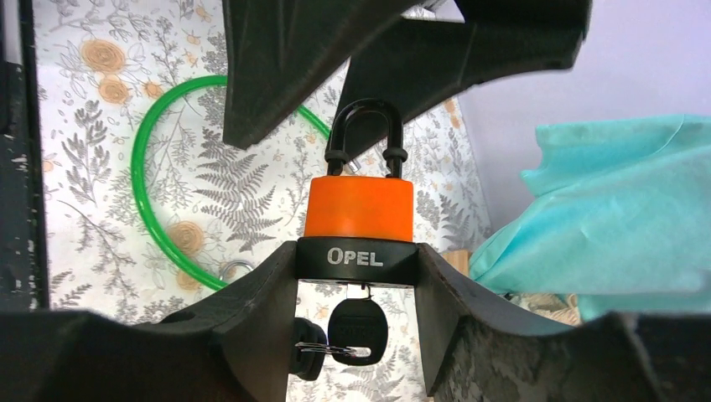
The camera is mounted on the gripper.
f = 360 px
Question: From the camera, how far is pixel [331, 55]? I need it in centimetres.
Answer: 10.9 centimetres

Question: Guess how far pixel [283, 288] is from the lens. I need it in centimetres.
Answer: 10.7 centimetres

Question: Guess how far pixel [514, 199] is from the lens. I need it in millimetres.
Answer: 744 millimetres

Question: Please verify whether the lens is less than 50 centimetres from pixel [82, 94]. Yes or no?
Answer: yes

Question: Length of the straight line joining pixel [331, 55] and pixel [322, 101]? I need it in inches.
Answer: 18.4 inches

